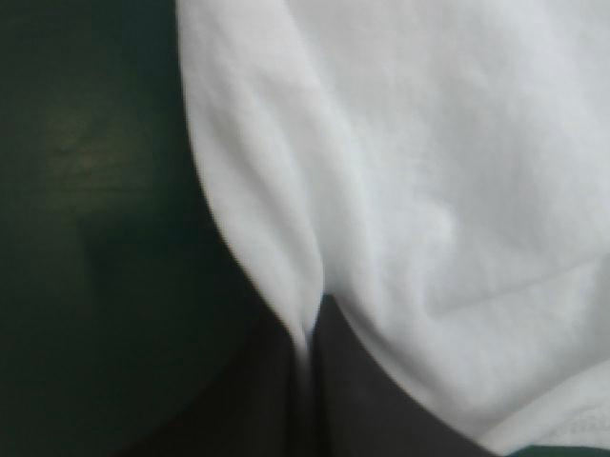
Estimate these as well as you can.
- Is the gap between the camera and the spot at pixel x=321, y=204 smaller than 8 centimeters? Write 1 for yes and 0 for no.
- 0
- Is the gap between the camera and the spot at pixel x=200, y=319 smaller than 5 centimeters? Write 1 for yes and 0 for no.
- 0
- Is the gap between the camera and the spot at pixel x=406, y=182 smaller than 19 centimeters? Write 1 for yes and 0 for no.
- 1
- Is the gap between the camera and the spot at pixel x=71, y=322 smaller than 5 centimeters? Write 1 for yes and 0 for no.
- 0
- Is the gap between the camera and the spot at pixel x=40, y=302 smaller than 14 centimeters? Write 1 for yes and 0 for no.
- 1
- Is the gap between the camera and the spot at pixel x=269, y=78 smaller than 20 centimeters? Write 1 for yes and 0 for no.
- 1
